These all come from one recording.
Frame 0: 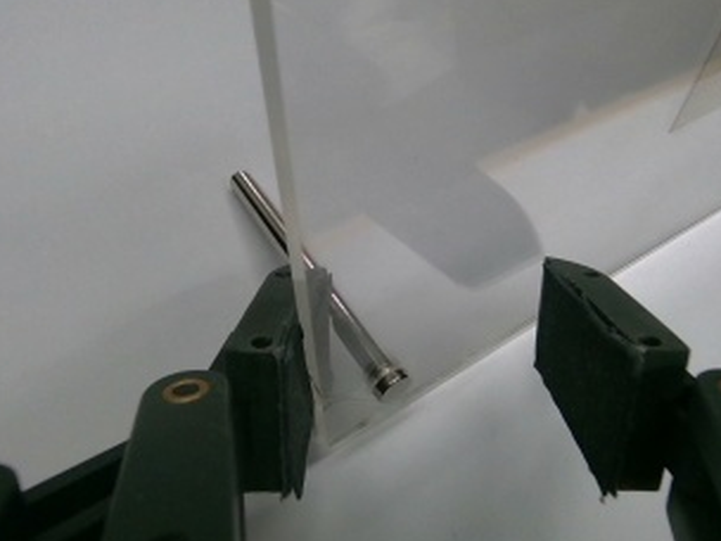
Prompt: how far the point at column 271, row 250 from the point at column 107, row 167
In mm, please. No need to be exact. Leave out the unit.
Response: 48

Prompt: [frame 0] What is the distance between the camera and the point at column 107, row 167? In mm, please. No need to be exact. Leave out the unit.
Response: 133

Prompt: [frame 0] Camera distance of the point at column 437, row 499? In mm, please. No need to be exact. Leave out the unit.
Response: 105

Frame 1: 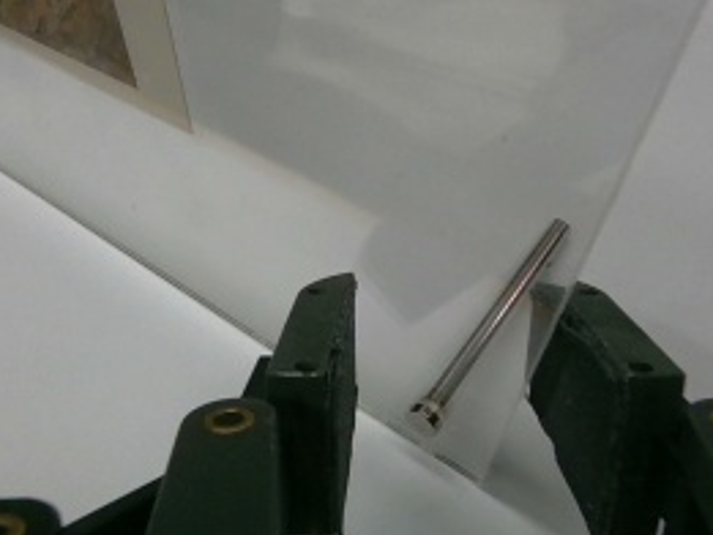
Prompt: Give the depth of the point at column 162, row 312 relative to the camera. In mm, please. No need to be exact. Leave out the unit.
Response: 152

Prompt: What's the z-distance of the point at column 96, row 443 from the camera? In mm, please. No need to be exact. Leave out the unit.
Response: 137

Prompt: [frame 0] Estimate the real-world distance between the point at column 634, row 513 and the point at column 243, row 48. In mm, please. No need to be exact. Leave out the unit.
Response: 162

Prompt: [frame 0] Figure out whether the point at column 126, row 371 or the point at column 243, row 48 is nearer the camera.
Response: point at column 126, row 371

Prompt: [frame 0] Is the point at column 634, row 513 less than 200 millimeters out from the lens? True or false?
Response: True.

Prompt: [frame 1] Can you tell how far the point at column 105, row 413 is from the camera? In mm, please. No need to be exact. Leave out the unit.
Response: 140

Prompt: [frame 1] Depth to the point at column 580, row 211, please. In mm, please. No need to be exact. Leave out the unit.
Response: 159

